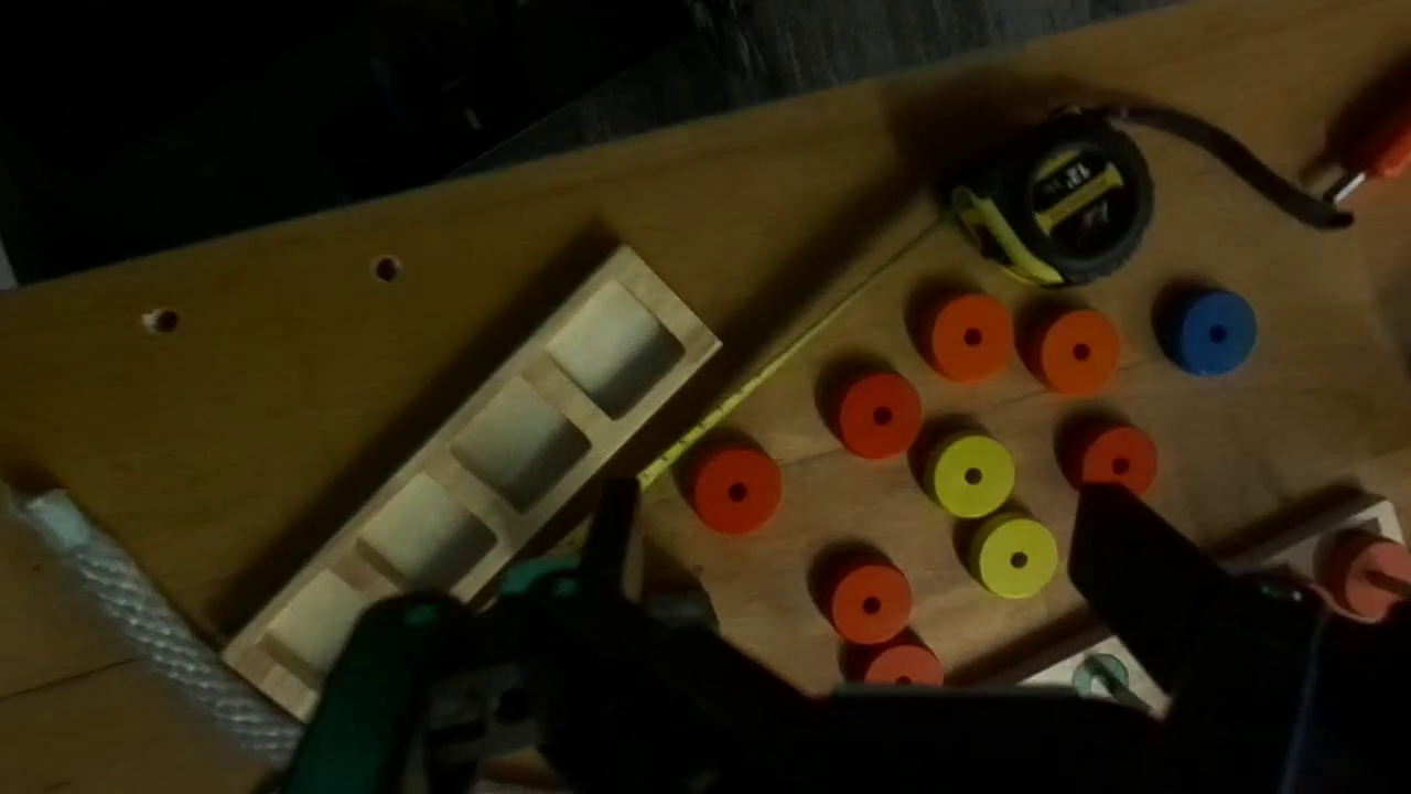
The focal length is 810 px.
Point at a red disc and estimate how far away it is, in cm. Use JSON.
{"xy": [879, 409], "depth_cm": 33.3}
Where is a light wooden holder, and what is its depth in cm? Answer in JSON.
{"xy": [585, 382], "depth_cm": 31.8}
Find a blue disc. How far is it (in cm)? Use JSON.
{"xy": [1213, 332], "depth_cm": 34.8}
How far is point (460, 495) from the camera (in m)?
0.311
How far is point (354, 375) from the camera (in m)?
0.311
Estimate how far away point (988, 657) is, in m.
0.362
